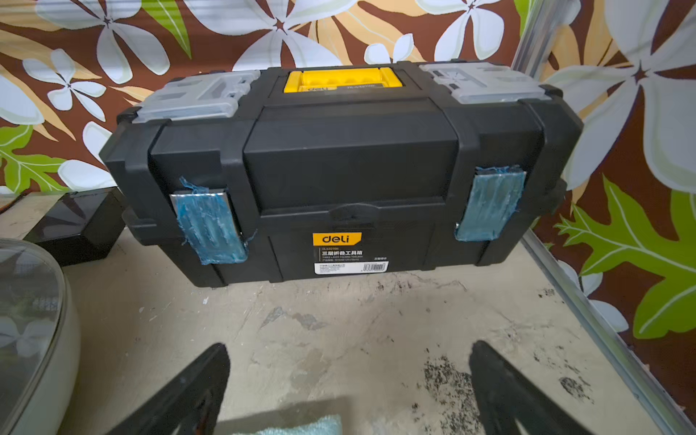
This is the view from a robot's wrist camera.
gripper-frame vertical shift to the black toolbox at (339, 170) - 3.0 cm up
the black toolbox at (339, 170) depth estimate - 20.2 cm
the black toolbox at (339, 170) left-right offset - 0.8 cm left
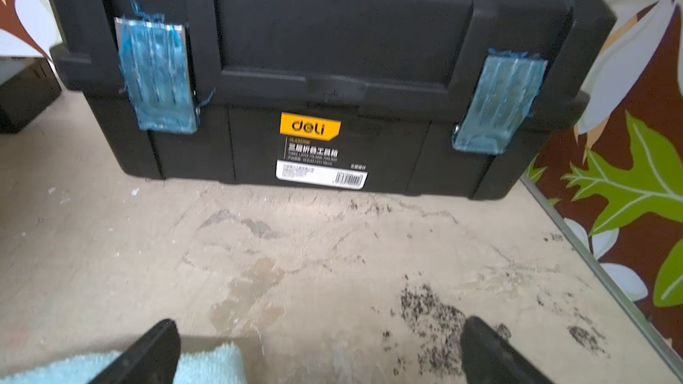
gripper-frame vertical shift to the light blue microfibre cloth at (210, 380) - 6.6 cm down
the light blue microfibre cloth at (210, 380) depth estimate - 14.6 cm
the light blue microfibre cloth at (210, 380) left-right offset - 5.5 cm left
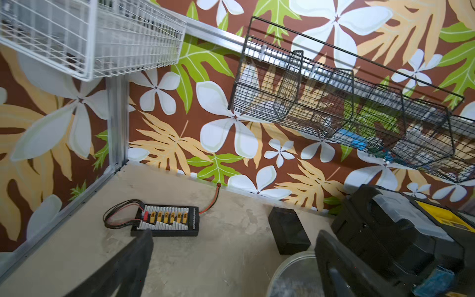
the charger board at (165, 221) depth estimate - 37.7 cm
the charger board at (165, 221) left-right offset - 15.9 cm left
